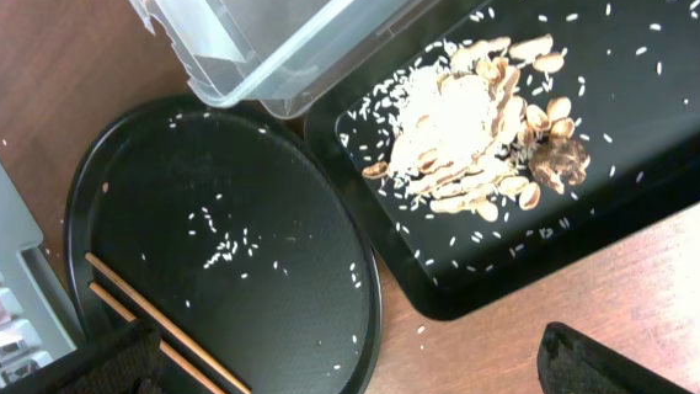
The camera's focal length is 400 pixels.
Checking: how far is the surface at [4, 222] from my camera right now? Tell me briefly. The range from the camera to the surface at [4, 222] is 44.8 cm.
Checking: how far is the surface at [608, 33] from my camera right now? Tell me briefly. The range from the camera to the surface at [608, 33] is 25.8 cm.
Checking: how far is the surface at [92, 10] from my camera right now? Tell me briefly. The range from the camera to the surface at [92, 10] is 39.7 cm.
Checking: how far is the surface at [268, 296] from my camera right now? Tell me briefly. The range from the camera to the surface at [268, 296] is 37.7 cm.
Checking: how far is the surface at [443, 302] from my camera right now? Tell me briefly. The range from the camera to the surface at [443, 302] is 31.6 cm.
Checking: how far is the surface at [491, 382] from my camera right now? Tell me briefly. The range from the camera to the surface at [491, 382] is 32.5 cm.
